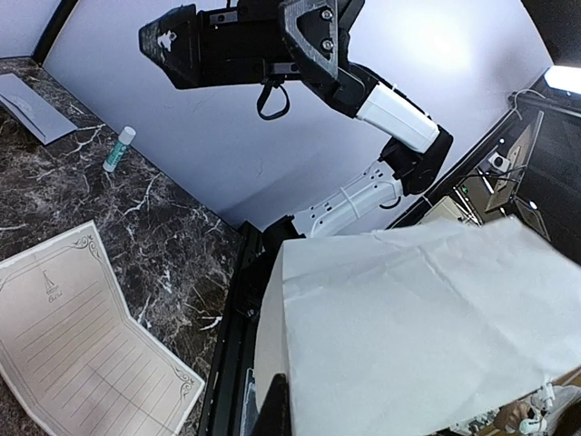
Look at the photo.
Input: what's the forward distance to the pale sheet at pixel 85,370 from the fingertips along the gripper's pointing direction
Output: 103 mm
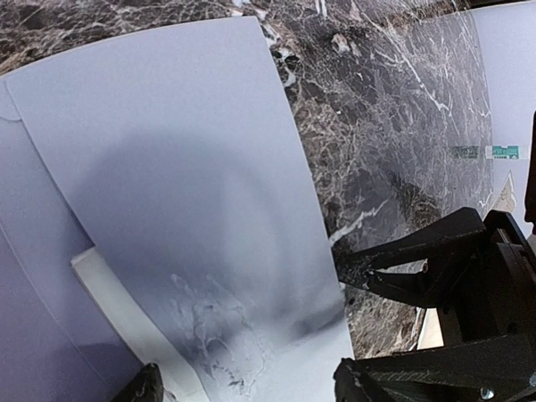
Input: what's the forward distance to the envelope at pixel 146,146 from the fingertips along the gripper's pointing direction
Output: 25 mm
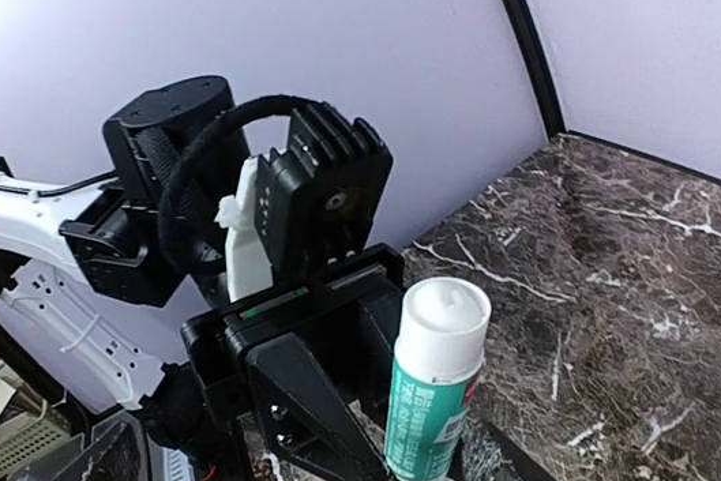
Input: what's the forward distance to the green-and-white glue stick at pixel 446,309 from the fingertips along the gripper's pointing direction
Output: 22 mm
